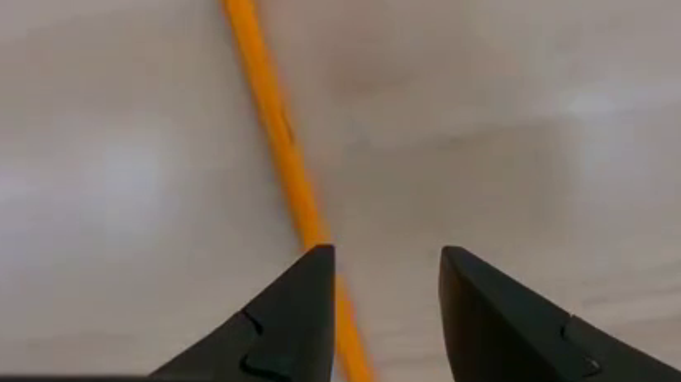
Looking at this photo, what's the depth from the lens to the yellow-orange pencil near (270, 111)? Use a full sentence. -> The z-distance from the camera to the yellow-orange pencil near (270, 111) is 0.146 m.
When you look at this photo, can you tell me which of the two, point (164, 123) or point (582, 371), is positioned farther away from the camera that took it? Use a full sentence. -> Depth comparison of point (164, 123) and point (582, 371): the farther is point (164, 123).
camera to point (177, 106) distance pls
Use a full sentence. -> The range from the camera to point (177, 106) is 0.148 m.
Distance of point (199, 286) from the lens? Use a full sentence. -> The distance between the camera and point (199, 286) comes out to 0.160 m.
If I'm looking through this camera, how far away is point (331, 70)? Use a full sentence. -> The picture puts point (331, 70) at a depth of 0.144 m.
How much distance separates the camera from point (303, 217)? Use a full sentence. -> The range from the camera to point (303, 217) is 0.152 m.
